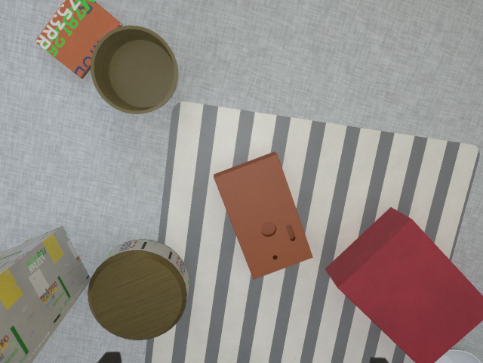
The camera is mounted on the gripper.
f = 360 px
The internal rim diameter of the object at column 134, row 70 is 5.9 centimetres.
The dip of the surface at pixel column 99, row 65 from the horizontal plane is 87°.
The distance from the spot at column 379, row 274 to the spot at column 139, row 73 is 26.8 centimetres.
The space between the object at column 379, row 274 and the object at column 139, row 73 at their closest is 21.4 centimetres.
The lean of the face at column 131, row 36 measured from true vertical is 7°.
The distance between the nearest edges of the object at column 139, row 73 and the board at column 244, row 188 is 7.3 centimetres.
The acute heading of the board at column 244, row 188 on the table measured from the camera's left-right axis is 70°.
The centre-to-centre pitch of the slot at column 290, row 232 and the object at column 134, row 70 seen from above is 18.9 centimetres.
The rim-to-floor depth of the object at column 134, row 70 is 3.1 centimetres.
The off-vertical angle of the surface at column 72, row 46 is 90°.
